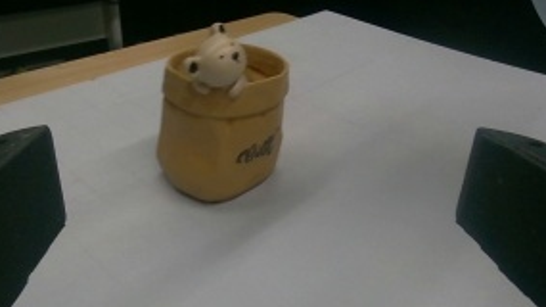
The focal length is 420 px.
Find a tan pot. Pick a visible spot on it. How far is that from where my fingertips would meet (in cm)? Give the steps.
Where the fingertips would meet: at (258, 151), depth ≈ 10.8 cm
Tan pot: at (221, 131), depth ≈ 23.4 cm
Forward = object depth − fingertip depth = 23.4 − 10.8 = 12.6 cm
Right of the fingertips ≈ -1.5 cm
Down from the fingertips ≈ -1.7 cm
Distance = √(forward² + right² + down²) = √(12.6² + (-1.5)² + (-1.7)²) = 12.8 cm
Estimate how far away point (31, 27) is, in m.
1.553
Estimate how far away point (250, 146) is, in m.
0.249
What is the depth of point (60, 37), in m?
1.642
